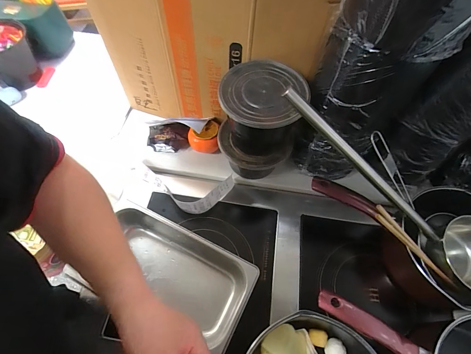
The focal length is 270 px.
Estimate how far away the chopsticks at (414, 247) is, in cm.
49.7
